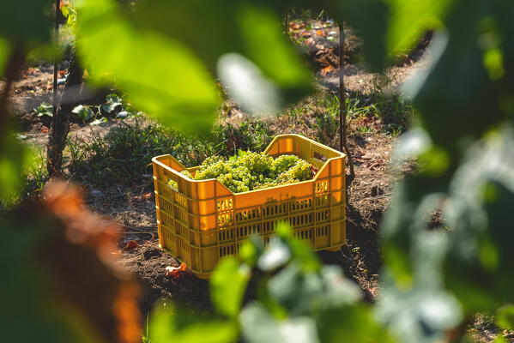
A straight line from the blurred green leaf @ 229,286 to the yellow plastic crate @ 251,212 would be 143.5 cm long.
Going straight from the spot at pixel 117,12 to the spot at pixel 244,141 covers 237.3 cm.
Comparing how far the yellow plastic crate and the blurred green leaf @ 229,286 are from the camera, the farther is the yellow plastic crate.
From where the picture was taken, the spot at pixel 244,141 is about 345.8 cm away.
